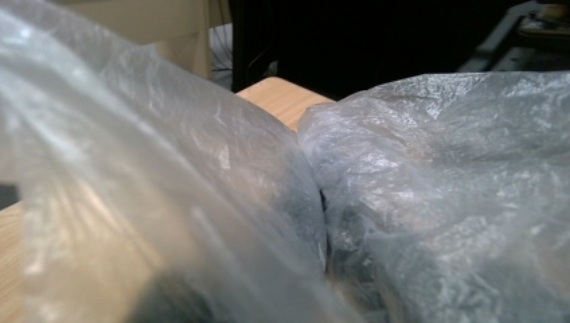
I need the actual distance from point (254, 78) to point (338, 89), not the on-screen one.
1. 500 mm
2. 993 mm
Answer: 1. 500 mm
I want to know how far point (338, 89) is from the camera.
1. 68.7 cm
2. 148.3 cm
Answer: 2. 148.3 cm
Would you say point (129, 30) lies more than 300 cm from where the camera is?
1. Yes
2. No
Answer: 2. No
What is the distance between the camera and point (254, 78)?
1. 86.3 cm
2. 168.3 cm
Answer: 2. 168.3 cm
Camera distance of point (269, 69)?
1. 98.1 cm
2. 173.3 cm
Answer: 2. 173.3 cm
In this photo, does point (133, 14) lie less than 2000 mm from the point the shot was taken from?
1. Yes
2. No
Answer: 1. Yes
